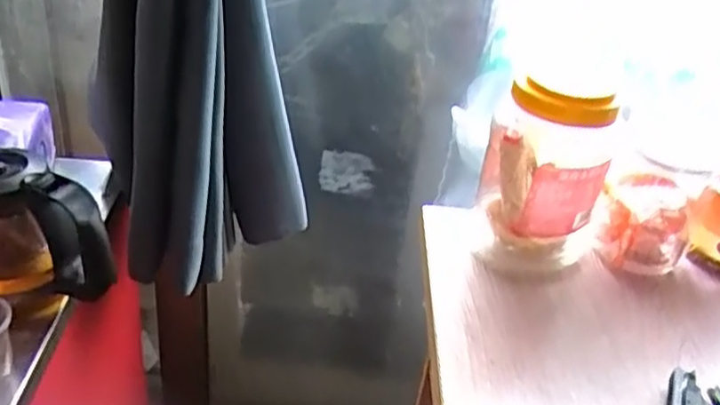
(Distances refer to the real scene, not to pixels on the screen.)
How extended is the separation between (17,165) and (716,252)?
1.974 ft

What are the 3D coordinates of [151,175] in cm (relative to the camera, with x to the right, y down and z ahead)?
(-19.3, -2.5, 64.8)

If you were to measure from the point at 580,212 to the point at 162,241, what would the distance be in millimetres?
404

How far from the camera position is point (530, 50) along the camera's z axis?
3.709 ft

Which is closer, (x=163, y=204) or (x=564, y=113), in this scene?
(x=564, y=113)

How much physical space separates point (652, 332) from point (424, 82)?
54.6 cm

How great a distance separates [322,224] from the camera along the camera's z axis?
1267 mm

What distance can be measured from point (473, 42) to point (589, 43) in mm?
257

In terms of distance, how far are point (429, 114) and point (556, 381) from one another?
0.531 metres

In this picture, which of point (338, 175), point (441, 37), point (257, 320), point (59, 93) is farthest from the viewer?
point (257, 320)

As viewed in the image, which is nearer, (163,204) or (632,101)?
(163,204)

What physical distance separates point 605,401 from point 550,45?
2.507ft

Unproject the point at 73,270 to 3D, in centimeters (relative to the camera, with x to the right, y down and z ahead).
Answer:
(-24.4, 5.8, 59.4)

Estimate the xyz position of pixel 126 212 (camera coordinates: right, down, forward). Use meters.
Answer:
(-0.228, 0.010, 0.681)

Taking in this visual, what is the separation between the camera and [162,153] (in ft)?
2.089

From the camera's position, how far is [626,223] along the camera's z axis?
0.606m

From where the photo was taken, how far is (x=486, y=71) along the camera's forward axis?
105.6cm

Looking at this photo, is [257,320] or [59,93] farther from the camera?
[257,320]

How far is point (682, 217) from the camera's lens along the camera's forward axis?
0.613m

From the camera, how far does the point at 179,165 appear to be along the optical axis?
25.29 inches

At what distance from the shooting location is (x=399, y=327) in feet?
3.413

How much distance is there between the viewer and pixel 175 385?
97.4 centimetres

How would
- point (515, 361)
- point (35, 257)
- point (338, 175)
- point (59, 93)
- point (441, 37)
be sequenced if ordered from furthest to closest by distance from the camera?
point (338, 175) > point (59, 93) > point (441, 37) > point (35, 257) > point (515, 361)
